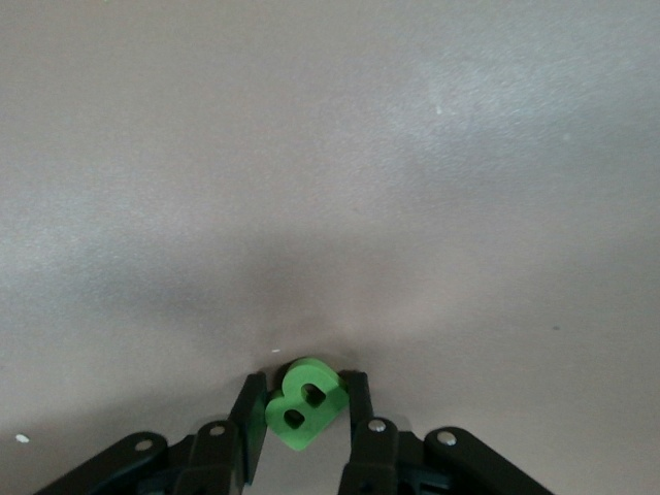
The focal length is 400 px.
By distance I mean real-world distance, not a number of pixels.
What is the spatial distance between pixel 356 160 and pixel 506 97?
0.06 metres

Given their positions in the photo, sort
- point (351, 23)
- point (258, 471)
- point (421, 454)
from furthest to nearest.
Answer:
point (258, 471)
point (351, 23)
point (421, 454)

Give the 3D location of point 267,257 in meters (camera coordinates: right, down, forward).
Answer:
(-0.025, 0.003, 0.155)

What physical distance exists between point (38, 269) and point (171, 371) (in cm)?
6.6

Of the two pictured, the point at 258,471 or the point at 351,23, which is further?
the point at 258,471

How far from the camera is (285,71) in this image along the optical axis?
0.483ft

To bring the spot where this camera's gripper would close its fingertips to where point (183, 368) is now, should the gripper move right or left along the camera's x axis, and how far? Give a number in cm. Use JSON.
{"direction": "left", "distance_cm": 4.9}

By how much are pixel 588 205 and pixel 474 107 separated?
0.190 feet

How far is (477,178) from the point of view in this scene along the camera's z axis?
0.495 feet

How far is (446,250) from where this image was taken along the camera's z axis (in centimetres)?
15.4

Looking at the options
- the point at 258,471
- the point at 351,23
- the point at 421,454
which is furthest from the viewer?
the point at 258,471

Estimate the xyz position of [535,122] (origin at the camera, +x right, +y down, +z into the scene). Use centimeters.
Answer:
(7.6, -4.8, 14.8)

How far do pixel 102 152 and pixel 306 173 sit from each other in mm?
78

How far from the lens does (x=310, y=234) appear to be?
0.504 ft

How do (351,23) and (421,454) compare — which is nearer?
(421,454)

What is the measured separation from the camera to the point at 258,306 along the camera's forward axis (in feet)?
0.52

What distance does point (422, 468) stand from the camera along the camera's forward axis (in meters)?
0.10

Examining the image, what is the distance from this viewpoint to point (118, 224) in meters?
0.15

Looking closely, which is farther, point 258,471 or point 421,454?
point 258,471

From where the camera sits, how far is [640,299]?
156 millimetres

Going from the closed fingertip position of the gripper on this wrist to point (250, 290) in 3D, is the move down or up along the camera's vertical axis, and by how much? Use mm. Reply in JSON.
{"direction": "up", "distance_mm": 44}

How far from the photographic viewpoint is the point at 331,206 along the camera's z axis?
0.500 ft

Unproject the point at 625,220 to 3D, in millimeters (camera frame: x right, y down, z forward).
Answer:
(113, -11, 152)

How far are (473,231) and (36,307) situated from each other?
0.574 feet

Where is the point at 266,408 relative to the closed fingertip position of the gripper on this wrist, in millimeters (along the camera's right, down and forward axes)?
(-14, 1, -13)

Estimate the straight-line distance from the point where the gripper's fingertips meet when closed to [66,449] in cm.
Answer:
10.2

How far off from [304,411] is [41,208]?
0.13 meters
